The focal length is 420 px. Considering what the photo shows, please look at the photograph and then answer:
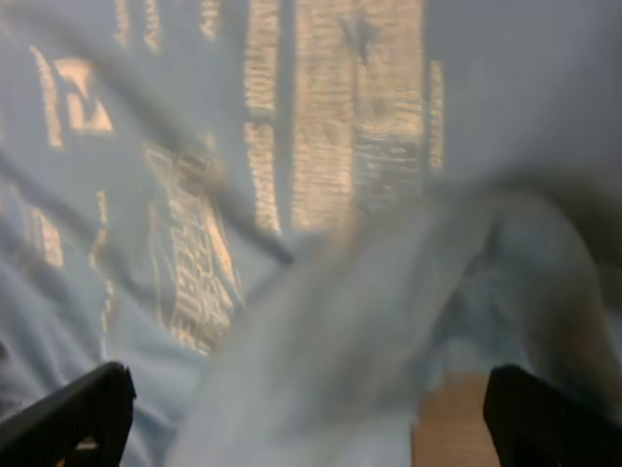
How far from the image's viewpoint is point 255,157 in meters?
0.180

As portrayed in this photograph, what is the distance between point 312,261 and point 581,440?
12.0 cm

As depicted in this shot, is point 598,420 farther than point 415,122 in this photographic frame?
No

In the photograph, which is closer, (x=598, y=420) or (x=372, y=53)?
(x=598, y=420)

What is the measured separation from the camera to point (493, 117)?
134 millimetres

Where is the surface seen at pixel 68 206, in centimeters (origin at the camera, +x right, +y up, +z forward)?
(-14.6, 1.6, 25.0)

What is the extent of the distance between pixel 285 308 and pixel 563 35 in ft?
0.458

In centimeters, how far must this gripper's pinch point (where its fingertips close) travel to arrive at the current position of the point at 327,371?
8.9

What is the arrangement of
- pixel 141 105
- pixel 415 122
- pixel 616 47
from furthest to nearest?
pixel 141 105
pixel 415 122
pixel 616 47

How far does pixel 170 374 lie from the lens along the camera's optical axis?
0.230 metres

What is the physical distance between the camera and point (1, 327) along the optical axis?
315mm

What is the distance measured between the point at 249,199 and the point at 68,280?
15.4 centimetres

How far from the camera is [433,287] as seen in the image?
5.93 inches

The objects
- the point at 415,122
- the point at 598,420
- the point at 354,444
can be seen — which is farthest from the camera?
the point at 354,444

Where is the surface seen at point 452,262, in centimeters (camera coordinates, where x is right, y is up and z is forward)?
(4.9, -1.0, 14.5)

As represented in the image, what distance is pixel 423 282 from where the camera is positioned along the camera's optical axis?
15.2 centimetres

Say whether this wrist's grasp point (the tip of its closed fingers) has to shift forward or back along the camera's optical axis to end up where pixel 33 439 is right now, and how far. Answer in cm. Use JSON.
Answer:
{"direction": "back", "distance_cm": 3.3}

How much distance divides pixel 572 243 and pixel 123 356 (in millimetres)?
235

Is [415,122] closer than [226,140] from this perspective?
Yes

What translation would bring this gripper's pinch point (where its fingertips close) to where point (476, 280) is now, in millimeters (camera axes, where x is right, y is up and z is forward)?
(57, 18, 47)

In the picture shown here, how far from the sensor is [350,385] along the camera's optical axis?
175 mm

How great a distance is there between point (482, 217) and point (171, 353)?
0.174 m

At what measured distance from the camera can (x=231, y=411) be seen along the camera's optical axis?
21.2cm

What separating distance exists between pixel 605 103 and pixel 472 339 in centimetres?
8.5

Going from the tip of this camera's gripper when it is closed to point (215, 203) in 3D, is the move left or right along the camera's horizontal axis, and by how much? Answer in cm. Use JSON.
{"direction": "left", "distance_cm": 4.3}

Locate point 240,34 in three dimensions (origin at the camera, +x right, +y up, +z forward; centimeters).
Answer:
(-2.9, 8.3, 17.4)

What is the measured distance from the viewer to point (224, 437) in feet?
0.713
